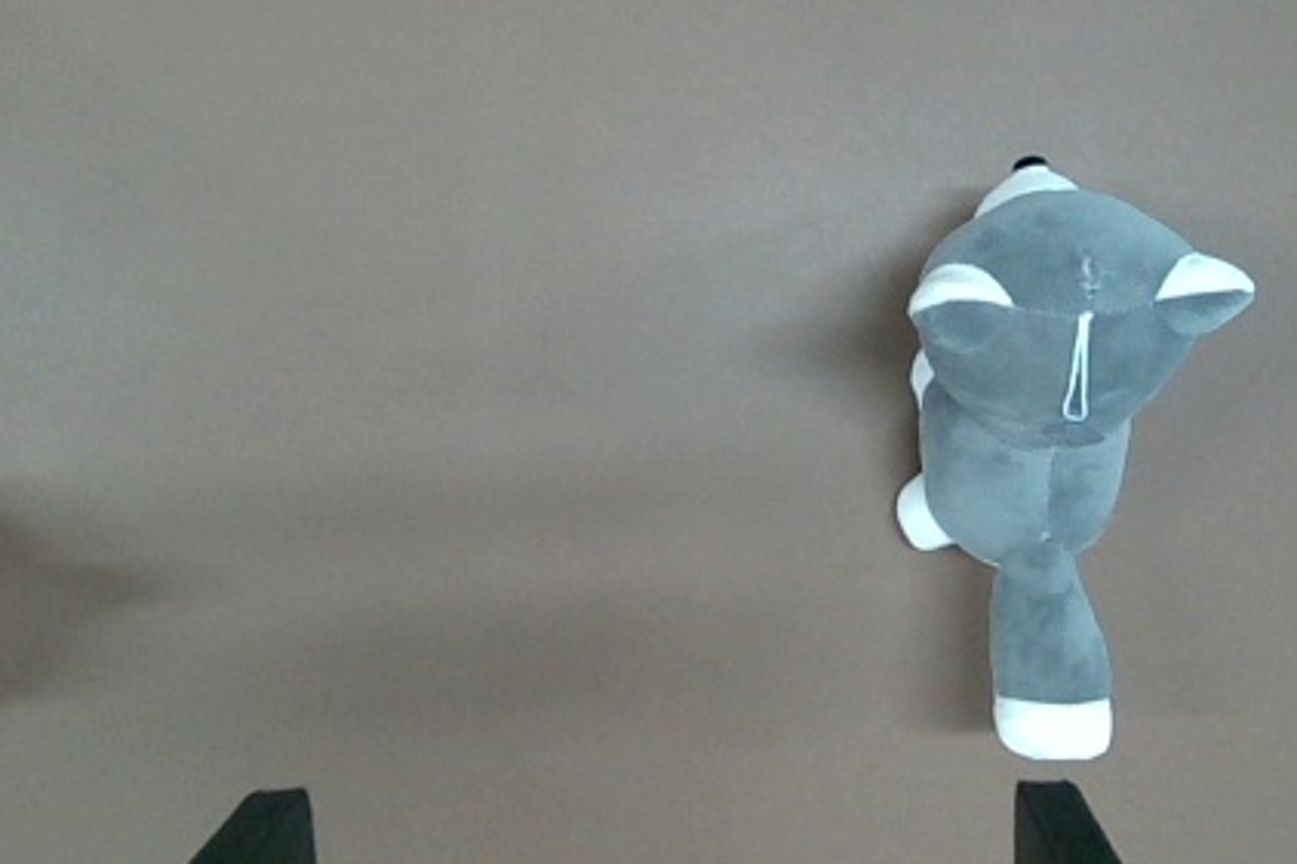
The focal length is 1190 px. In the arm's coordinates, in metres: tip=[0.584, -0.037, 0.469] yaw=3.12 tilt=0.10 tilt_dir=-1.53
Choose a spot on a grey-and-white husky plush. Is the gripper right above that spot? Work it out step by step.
Grey-and-white husky plush: pixel (1061, 305)
Spot straight below the gripper: (723, 465)
Offset right in the picture ≈ 0.140 m
Offset up in the picture ≈ 0.079 m
Picture right, in the arm's axes = (cos(yaw), sin(yaw)) = (cos(3.12), sin(3.12)) = (-1.000, 0.022)
Picture up, in the arm's axes = (-sin(yaw), cos(yaw)) = (-0.022, -1.000)
Move = offset right × picture right + offset up × picture up = 0.140 × (-1.000, 0.022) + 0.079 × (-0.022, -1.000) = (-0.142, -0.076) m
Target = tip + move = (0.584, -0.037) + (-0.142, -0.076) = (0.442, -0.113) m
Distance to move = √((-0.142)² + (-0.076)²) = 0.161 m
Lined up (within 0.02 m)? 0.161 ≥ 0.02, so no
